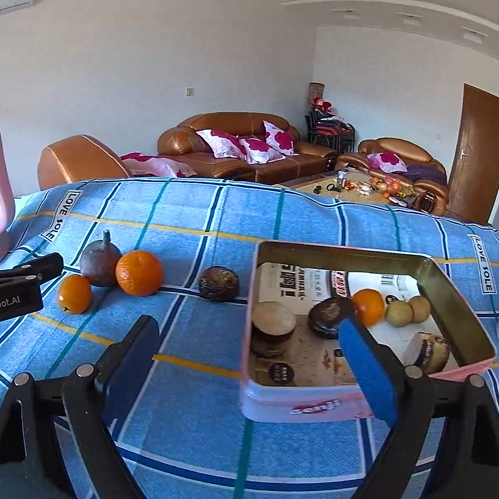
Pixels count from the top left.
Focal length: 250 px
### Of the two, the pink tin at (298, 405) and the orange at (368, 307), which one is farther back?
The orange, by depth.

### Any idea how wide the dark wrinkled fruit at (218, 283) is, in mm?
Approximately 37 mm.

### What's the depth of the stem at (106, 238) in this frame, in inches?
Close to 8.5 in.

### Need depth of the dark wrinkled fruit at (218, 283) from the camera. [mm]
I'd estimate 224 mm.

